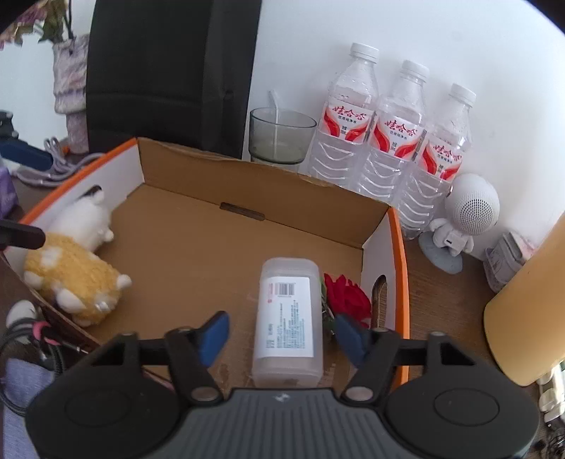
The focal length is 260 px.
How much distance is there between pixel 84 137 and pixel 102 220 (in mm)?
313

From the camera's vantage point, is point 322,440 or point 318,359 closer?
point 322,440

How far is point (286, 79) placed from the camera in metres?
0.30

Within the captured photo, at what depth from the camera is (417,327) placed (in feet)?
0.80

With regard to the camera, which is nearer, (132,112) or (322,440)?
(322,440)

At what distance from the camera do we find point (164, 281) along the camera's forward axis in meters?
0.23

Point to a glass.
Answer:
(281, 138)

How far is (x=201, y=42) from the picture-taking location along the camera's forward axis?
0.630ft

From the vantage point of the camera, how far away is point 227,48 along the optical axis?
223 millimetres

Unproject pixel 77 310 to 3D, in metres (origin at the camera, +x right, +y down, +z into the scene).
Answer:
(-0.158, 0.043, 0.152)

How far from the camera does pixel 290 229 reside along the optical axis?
0.31 meters

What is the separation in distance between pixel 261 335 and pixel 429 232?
1.008 feet

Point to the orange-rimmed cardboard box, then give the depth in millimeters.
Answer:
(219,268), 250 millimeters

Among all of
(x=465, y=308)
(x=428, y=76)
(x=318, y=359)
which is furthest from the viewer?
(x=465, y=308)

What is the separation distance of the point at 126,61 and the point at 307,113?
0.27 m

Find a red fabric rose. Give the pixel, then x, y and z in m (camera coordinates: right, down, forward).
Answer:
(348,300), at (0.050, 0.036, 0.197)

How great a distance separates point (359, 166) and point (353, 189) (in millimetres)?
32

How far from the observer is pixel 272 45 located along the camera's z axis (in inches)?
10.64

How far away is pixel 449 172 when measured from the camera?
0.853ft

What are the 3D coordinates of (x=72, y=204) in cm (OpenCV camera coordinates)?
(-20.5, -4.9, 19.1)
